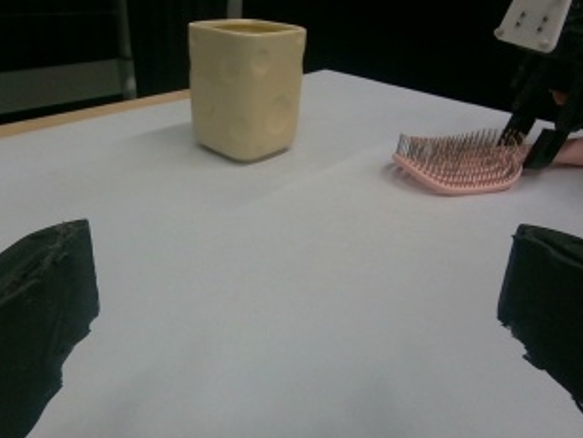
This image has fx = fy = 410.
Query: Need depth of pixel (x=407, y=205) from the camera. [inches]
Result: 13.2
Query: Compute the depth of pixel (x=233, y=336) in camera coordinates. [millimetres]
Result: 202
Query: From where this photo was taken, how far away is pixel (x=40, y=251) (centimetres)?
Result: 7.0
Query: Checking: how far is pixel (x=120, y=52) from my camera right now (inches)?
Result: 68.6
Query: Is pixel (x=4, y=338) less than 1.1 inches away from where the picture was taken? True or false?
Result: false
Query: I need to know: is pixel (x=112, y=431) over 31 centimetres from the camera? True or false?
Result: false
